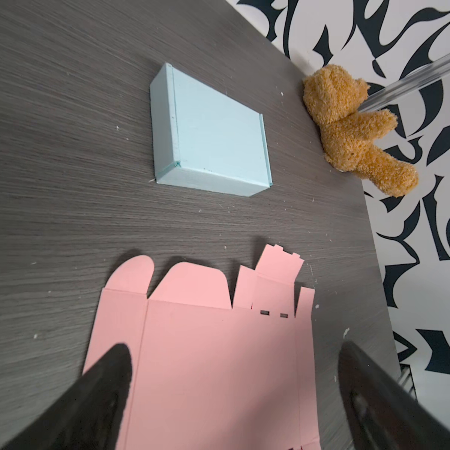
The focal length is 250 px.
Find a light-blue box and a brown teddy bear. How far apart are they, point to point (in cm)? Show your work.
Light-blue box: pixel (209, 133), depth ≈ 27.7 cm
Brown teddy bear: pixel (333, 94), depth ≈ 49.0 cm
Gap across the image ≈ 26.0 cm
Depth gap = 49.0 − 27.7 = 21.3 cm
Distance = √(gap across the image² + depth gap²) = √(26.0² + 21.3²) = 33.6 cm
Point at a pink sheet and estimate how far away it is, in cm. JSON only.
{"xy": [224, 385], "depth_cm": 27.1}
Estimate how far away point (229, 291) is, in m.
0.304
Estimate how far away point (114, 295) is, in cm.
21.3
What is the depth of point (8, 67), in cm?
19.4
